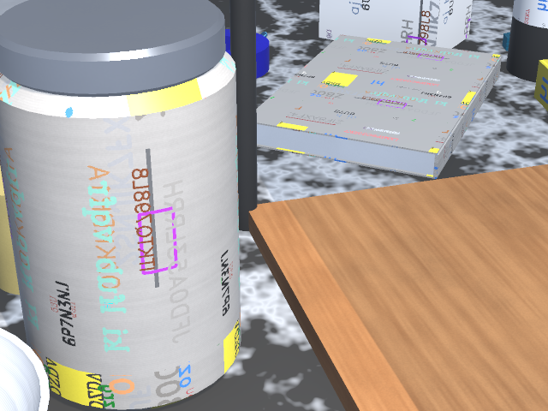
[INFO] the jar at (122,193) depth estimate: 32.1 centimetres
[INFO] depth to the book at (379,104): 60.4 centimetres
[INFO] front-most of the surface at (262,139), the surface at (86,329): The surface at (86,329)
